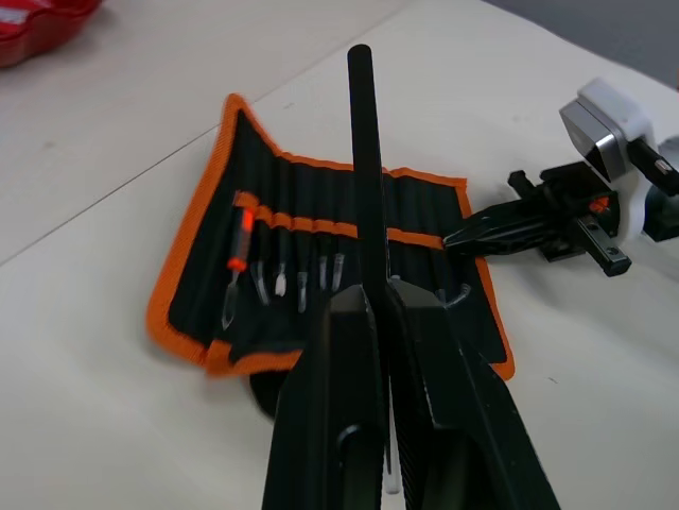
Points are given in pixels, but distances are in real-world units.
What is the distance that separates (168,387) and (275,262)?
0.287ft

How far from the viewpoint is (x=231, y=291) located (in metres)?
0.227

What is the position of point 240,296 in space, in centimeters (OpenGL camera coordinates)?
(-5.4, -2.3, -22.8)

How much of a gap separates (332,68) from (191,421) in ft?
1.118

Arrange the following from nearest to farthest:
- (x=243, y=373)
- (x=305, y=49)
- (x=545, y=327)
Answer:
(x=243, y=373), (x=545, y=327), (x=305, y=49)

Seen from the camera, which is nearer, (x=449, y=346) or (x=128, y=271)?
(x=449, y=346)

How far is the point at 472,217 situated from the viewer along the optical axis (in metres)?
0.285

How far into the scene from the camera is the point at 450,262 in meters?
0.279

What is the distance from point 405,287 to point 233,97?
244 mm

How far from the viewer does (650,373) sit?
9.82 inches

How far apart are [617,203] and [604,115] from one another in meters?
0.055

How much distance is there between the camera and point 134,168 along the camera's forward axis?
0.281 metres

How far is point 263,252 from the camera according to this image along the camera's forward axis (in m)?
0.247

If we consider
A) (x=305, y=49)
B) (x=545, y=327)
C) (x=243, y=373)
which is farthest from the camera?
(x=305, y=49)

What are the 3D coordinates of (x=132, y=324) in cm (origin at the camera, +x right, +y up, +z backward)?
(-10.7, -3.7, -21.5)

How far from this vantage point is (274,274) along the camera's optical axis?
0.793 feet

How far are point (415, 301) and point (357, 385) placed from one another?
0.079 feet

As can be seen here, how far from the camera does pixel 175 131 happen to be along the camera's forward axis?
0.310 m

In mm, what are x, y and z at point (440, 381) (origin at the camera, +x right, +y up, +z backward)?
(15, -19, -62)

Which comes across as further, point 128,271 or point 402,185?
point 402,185

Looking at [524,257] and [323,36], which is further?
[323,36]

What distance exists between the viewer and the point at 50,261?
0.229 metres

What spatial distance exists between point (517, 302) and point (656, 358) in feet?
0.300
